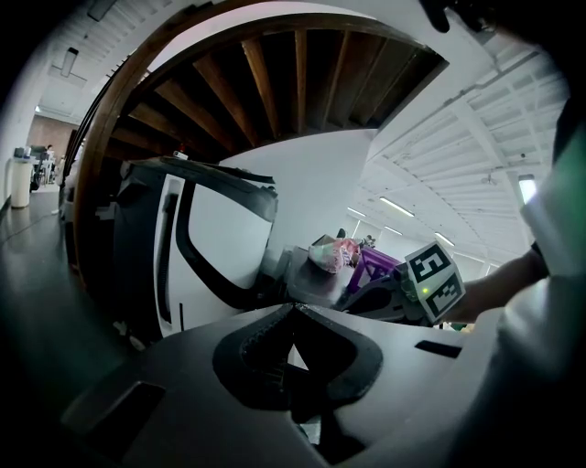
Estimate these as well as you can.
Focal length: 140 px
Is the point at <276, 122> out past 0.86m from the camera? Write 1 for yes and 0 for no.
=> 1
Which one is farther, camera-wise: the point at <254, 158> or the point at <225, 137>?
=> The farther one is the point at <254, 158>.
Let me know the depth of the point at <408, 180>. No need to be exact.
=> Roughly 2.2m from the viewpoint.
The point at <292, 234> — depth? No need to be exact.
=> Around 1.7m.
How far is it from the point at <225, 137> over to the point at <408, 180>? No need to be exact.
=> ~3.2m
What depth does the camera see the point at <390, 228> at? No need to be exact.
=> Approximately 4.5m.
